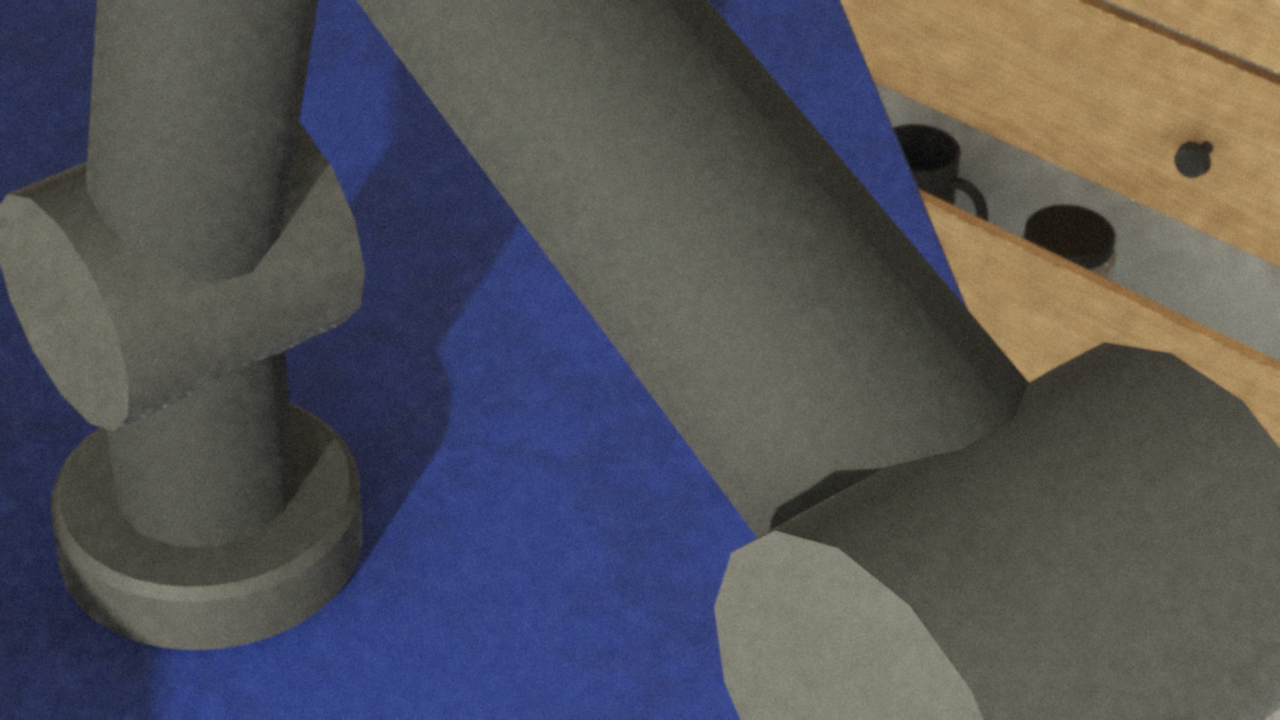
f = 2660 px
The estimated depth of the spot at pixel (740,522) from the camera is 111.2 cm.
The nearer to the camera, of the spot at pixel (326,241) and the spot at pixel (1010,705), is the spot at pixel (1010,705).
From the lens, the spot at pixel (46,351) is about 100.1 cm away.
